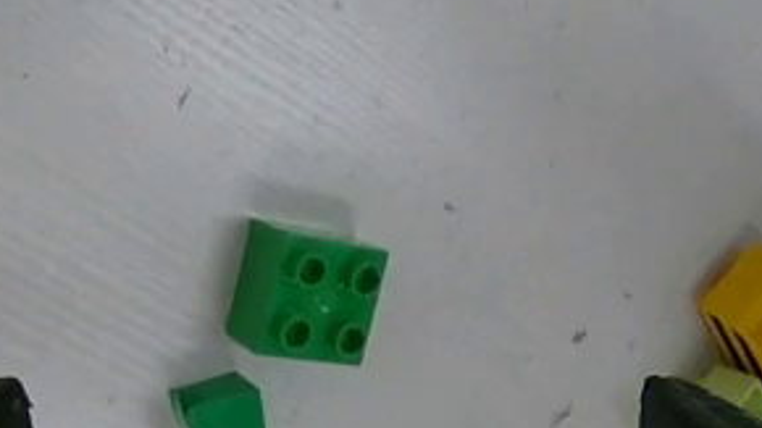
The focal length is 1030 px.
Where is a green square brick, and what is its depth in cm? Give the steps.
Location: (303, 300)
Endpoints: (238, 282), (374, 313)
Apparent size = √((374 − 238)² + (313 − 282)²) = 139 px
Real size ≈ 3.5 cm
Depth = focal length × real size ÷ apparent size = 1030 × 3.5 ÷ 139 = 25.9 cm
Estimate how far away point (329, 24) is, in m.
0.262
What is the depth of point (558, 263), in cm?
32.0
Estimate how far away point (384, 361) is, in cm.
29.5
